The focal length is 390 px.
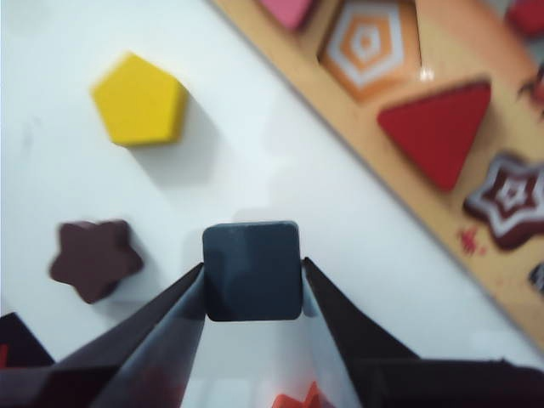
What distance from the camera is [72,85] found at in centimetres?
15.6

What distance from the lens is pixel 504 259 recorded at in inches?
5.44

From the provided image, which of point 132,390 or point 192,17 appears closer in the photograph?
point 132,390

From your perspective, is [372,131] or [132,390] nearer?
[132,390]

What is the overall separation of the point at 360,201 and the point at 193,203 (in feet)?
0.22

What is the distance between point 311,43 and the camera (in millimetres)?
138

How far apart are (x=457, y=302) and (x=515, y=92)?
7.7 centimetres

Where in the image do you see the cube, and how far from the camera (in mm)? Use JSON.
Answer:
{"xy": [252, 270], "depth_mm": 121}

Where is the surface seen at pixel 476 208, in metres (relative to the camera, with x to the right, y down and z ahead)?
(0.071, 0.002, 0.138)

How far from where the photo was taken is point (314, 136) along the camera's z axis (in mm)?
149

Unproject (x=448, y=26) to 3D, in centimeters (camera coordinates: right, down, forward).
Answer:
(5.5, -5.6, 12.4)

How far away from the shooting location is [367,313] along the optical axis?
0.497ft

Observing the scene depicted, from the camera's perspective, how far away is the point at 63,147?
0.519 feet

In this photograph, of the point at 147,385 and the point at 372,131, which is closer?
the point at 147,385

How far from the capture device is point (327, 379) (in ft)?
0.27

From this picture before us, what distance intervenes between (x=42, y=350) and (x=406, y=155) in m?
0.20

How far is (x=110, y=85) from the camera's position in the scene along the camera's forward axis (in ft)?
0.47

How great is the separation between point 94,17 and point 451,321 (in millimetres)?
183
